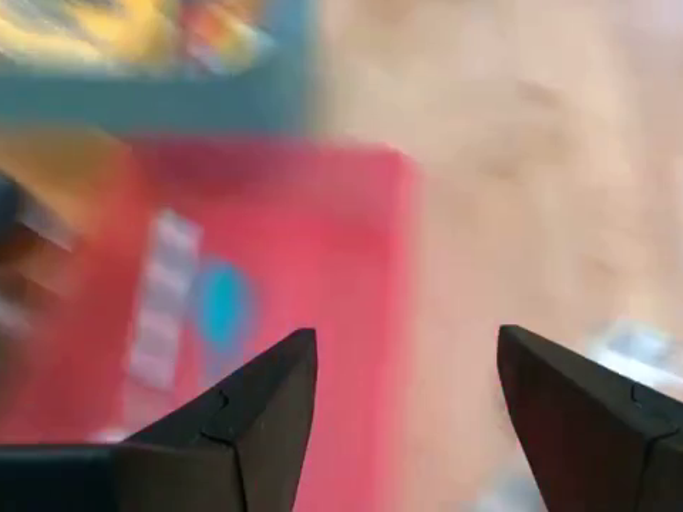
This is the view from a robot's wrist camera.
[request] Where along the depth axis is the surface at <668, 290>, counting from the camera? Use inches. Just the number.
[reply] 11.0
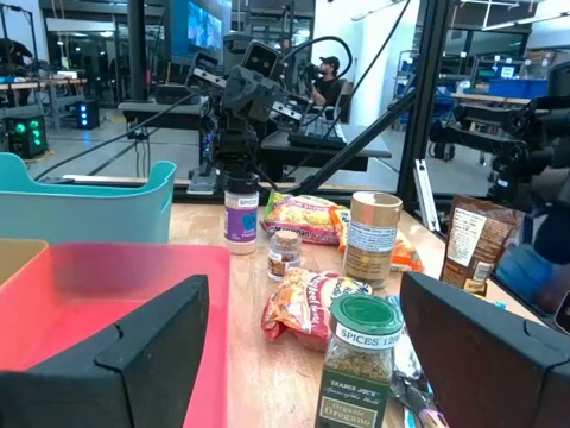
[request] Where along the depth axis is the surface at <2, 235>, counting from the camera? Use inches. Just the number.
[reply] 14.7
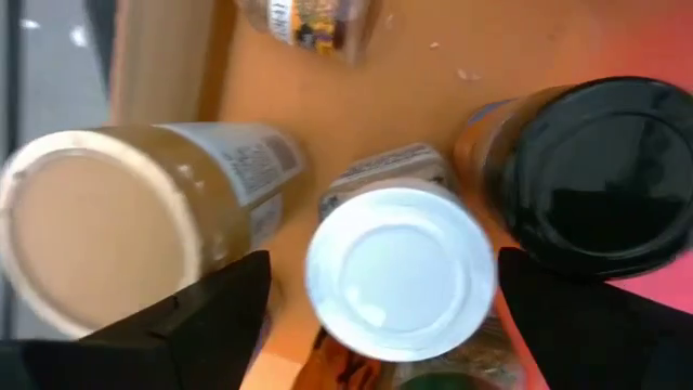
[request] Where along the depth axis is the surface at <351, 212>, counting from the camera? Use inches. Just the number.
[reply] 3.1
